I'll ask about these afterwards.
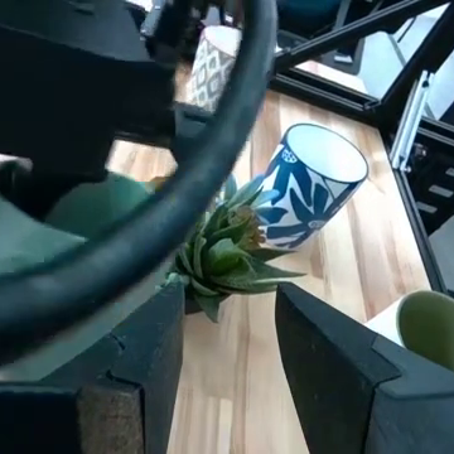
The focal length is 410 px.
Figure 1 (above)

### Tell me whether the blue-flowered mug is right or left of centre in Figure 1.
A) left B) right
B

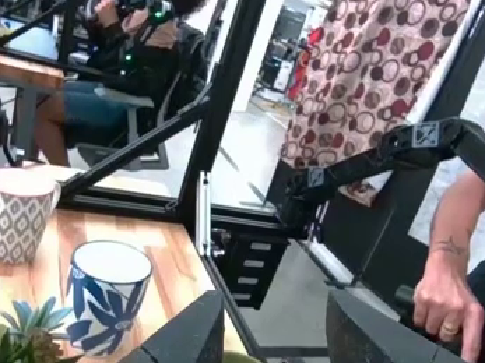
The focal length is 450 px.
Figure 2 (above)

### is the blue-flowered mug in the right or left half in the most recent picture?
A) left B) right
A

